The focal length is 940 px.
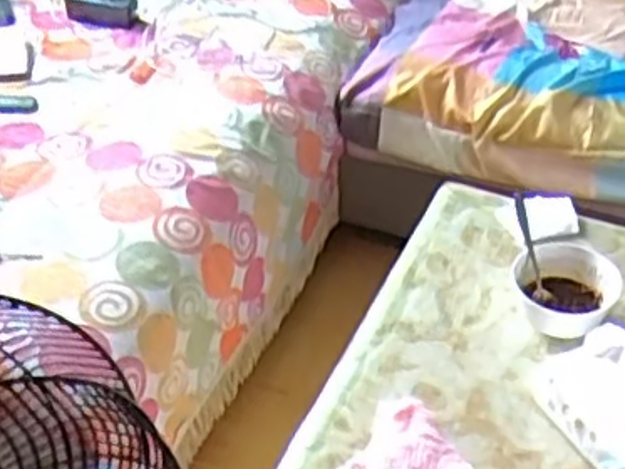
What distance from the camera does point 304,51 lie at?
5.918 ft

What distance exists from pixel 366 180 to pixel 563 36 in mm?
487

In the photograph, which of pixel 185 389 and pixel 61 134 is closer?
pixel 185 389

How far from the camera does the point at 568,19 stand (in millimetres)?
1905

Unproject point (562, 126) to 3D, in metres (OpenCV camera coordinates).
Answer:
(0.435, -0.189, 1.636)

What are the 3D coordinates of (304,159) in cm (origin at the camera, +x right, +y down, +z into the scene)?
(-1.3, -12.6, 164.9)

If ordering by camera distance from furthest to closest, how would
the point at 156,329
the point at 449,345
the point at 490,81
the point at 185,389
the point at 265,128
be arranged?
the point at 490,81
the point at 265,128
the point at 185,389
the point at 156,329
the point at 449,345

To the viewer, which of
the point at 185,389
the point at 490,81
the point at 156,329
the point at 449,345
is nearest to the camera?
the point at 449,345

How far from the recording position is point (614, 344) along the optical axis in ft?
3.09

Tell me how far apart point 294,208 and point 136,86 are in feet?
1.12

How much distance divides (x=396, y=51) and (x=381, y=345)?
2.662 ft

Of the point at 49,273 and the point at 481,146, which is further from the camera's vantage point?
the point at 481,146

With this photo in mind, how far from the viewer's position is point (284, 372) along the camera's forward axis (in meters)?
1.77

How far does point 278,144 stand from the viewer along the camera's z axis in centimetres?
158.1

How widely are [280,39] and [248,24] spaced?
0.06 metres

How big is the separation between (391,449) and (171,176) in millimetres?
649

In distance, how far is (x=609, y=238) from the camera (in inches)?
49.30

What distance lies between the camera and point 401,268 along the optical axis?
1.22m

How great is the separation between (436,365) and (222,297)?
0.48m

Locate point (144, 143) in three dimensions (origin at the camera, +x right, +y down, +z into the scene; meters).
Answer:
(-0.256, -0.139, 1.514)

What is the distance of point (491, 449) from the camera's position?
992 millimetres

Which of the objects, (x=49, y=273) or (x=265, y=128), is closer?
(x=49, y=273)

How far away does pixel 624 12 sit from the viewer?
186.7 centimetres
